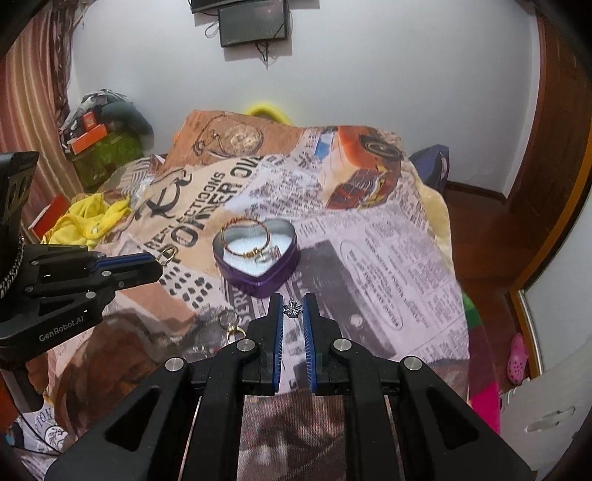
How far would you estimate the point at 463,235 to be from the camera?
44.05 inches

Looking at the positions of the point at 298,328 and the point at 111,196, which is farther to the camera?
the point at 111,196

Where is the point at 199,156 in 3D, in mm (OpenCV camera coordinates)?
(-247, -243, 566)

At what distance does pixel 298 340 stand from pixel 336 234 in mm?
157

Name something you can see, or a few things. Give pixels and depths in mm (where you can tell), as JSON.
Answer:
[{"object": "silver ring", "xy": [272, 254]}, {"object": "gold clip", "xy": [235, 330], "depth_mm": 207}, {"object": "purple heart-shaped tin", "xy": [258, 276], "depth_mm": 218}]

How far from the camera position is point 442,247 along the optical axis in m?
0.403

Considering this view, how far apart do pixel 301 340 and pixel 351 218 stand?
20.3 centimetres

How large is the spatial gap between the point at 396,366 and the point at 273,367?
4.4cm

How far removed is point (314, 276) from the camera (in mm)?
253

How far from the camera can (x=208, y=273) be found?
269mm

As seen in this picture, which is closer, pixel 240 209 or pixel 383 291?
pixel 383 291

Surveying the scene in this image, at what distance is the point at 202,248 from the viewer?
11.87 inches

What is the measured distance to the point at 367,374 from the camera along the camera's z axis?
2.42 inches

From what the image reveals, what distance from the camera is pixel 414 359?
0.064 meters

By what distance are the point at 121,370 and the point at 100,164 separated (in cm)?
162.4

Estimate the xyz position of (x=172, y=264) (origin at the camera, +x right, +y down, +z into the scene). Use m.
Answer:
(-0.152, 0.026, 0.272)

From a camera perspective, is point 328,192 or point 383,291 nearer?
point 383,291

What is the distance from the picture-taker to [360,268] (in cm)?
25.5
